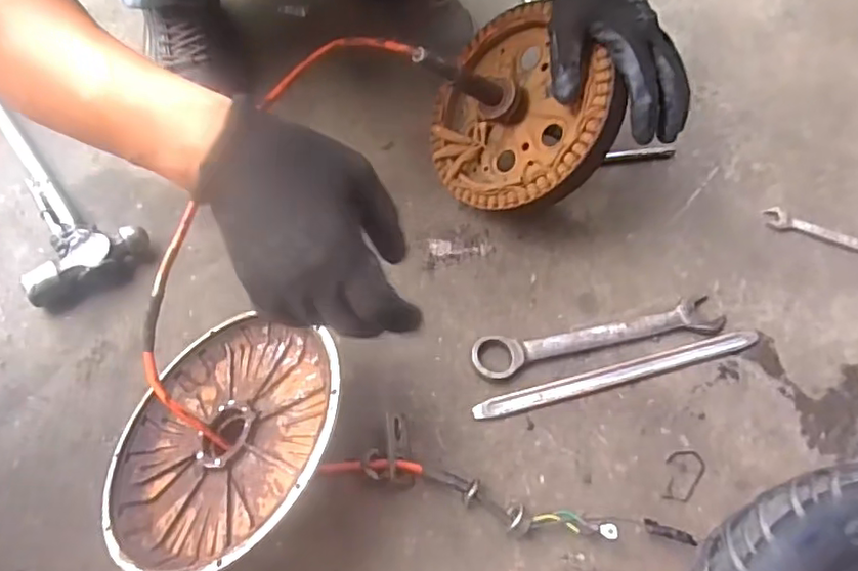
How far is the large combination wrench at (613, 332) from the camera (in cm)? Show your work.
Edges: (471, 363), (724, 316)
Physical span across the view: about 24.8 cm
Span in pixels = sqrt((724 - 471)^2 + (363 - 316)^2) = 257 px
Focal length: about 610 px
Depth = focal length * physical span / span in pixels = 610 * 24.8 / 257 = 58.9 cm
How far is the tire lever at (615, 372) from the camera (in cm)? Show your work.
Edges: (473, 414), (759, 335)
Physical span across the view: about 28.1 cm
Span in pixels = sqrt((759 - 473)^2 + (414 - 335)^2) = 297 px
Depth = focal length * physical span / span in pixels = 610 * 28.1 / 297 = 57.7 cm
